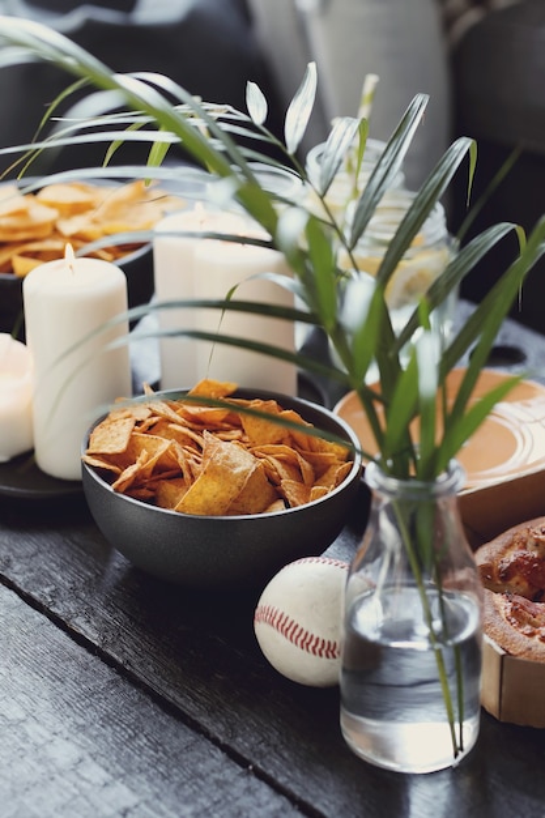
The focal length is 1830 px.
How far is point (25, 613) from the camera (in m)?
1.170
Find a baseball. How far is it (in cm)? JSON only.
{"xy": [303, 620], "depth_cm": 107.0}
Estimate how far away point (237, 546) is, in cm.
111.2
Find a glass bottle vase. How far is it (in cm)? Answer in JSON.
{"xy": [413, 629], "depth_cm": 98.8}
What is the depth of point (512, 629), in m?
1.049
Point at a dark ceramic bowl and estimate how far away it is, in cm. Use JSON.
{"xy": [224, 533], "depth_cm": 110.7}
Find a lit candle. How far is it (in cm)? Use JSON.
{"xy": [72, 356], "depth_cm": 126.1}
